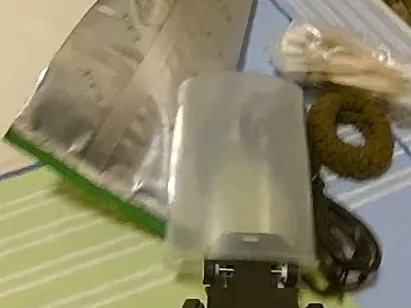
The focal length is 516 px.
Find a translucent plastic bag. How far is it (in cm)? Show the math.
Position in the image: (240, 166)
Edges: (169, 176), (309, 168)
Size in pixels = sqrt((309 - 169)^2 + (176 - 168)^2) = 140 px
Physical size ≈ 5.2 cm
Distance = focal length * physical size / size in pixels = 516 * 5.2 / 140 = 19.2 cm
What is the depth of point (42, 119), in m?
0.176
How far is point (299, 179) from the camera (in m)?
0.189
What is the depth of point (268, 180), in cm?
18.7
